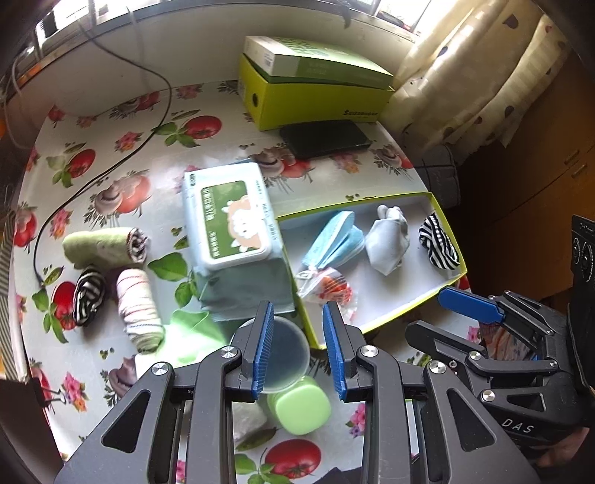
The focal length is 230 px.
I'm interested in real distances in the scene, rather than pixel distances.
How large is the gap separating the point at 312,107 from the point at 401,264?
0.965 ft

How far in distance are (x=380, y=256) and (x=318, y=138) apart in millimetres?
225

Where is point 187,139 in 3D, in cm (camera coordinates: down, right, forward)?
(-17.9, -17.6, 31.0)

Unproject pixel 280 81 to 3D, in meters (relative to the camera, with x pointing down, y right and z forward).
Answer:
(-0.241, -0.022, 0.263)

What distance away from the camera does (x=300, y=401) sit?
0.168 m

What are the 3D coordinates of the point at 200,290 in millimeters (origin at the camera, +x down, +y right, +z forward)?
(40, -93, 207)

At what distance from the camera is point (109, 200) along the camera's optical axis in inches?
9.65

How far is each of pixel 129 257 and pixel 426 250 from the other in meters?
0.410

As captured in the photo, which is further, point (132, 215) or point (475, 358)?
point (132, 215)

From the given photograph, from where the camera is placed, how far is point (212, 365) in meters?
0.071

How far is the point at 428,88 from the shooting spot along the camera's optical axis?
0.327m

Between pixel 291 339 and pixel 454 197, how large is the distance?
803 mm

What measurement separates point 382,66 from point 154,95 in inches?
20.48

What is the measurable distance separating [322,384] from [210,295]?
160mm

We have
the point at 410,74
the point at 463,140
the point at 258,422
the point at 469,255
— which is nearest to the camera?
the point at 258,422

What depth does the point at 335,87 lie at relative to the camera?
0.999 feet

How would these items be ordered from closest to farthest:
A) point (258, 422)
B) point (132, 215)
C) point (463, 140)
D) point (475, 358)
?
point (475, 358), point (258, 422), point (132, 215), point (463, 140)

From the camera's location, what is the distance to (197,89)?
1.172ft

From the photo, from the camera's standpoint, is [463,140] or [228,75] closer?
[228,75]

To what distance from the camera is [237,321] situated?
21.8 cm

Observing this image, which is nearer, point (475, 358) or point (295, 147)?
point (475, 358)

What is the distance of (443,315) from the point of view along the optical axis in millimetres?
297

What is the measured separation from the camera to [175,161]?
0.291m
